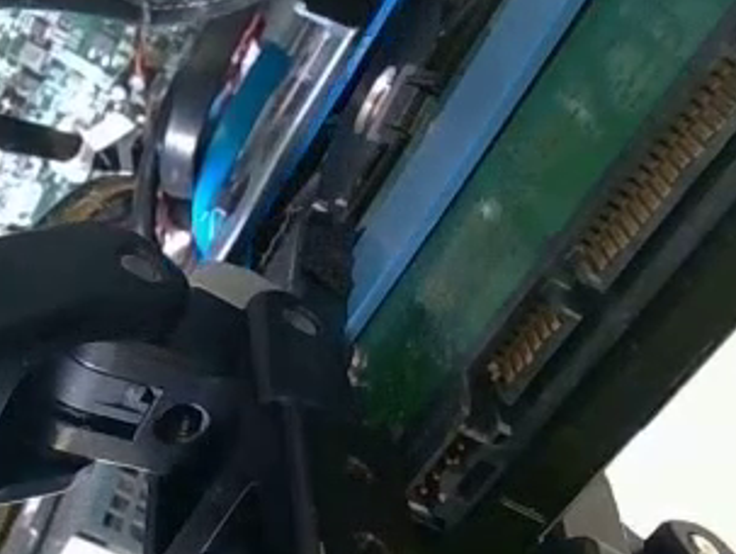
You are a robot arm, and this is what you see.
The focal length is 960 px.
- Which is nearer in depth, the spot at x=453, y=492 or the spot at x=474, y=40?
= spot at x=453, y=492
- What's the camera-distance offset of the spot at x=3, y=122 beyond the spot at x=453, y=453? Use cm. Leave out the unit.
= 8.5
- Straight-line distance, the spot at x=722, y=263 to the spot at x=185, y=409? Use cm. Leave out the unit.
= 5.7
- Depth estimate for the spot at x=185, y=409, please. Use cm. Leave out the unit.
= 10.5
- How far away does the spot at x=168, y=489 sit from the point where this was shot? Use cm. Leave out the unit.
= 10.5
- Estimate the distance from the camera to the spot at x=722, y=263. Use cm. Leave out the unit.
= 9.3
